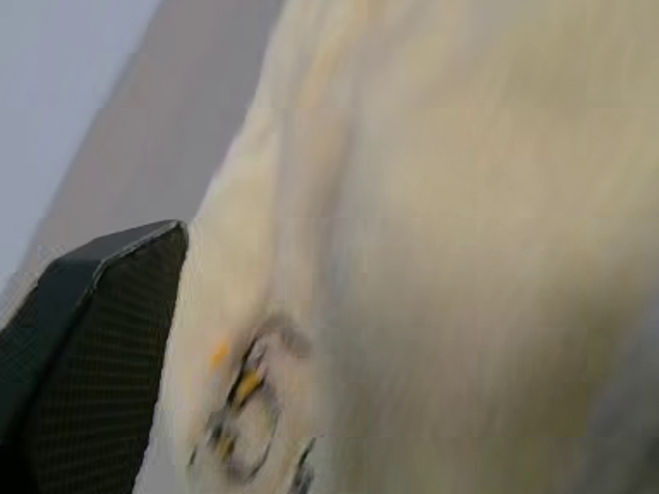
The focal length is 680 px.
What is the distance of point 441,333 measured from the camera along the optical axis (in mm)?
74

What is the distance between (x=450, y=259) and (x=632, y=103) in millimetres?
25

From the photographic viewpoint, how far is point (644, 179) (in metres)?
0.07

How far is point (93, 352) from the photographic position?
74 mm

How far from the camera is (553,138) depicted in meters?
0.07

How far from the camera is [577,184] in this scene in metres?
0.07

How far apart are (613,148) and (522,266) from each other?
0.02 m

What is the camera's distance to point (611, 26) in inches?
2.56

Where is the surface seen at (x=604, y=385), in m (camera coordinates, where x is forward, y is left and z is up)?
(0.069, -0.028, -0.014)

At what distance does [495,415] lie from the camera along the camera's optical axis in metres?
0.07

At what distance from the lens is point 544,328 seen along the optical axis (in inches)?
2.68

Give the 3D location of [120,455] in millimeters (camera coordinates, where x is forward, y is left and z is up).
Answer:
(81, 24, -24)

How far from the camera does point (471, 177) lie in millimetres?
76

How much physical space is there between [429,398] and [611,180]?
30 mm

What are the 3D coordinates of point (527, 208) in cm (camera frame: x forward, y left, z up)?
(7.1, -2.1, 0.4)

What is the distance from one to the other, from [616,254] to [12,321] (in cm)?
6.1
